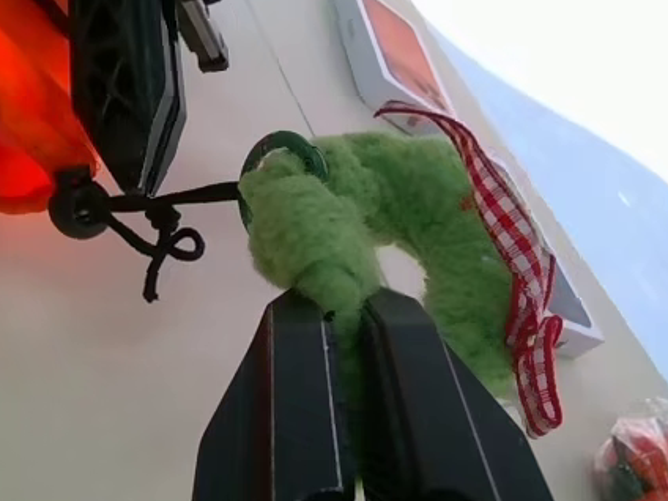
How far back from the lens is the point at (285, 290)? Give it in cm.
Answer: 9.6
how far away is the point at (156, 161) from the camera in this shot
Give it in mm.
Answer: 167
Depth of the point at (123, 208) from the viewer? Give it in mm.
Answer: 164
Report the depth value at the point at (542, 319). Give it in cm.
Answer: 10.7
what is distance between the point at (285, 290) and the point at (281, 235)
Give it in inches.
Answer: 0.4
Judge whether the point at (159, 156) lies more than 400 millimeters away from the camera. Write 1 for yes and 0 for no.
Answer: 0
